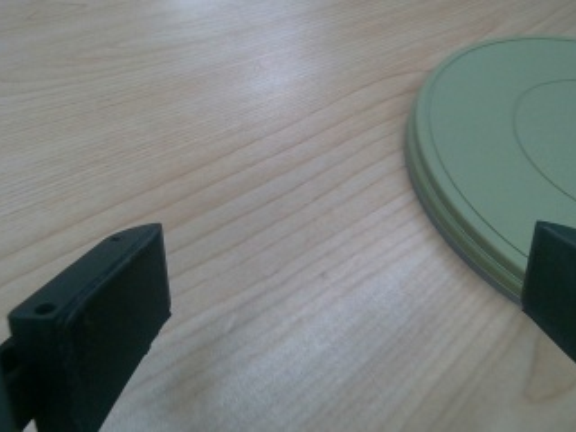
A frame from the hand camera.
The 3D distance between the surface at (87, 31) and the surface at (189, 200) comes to 136 millimeters.
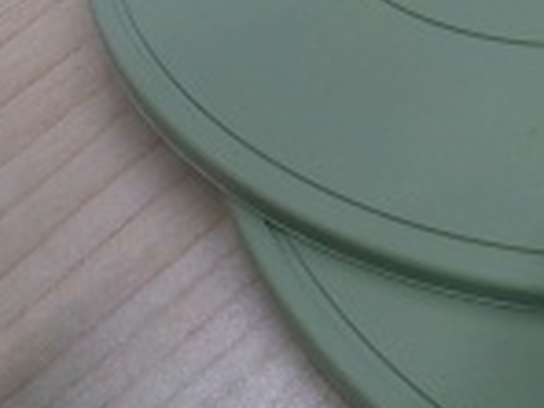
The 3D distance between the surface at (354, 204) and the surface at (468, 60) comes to 25 millimeters.
